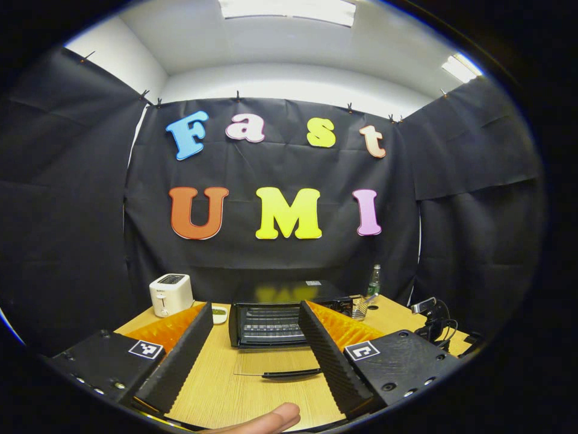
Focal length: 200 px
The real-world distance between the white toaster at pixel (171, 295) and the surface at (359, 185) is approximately 1058 millimeters.
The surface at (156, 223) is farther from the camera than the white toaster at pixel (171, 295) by 278 millimeters.
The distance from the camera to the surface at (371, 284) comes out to 728 millimeters.
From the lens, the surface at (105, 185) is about 561 millimeters away.
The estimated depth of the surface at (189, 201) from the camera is 832 millimeters.
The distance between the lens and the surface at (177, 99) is 956 millimeters.
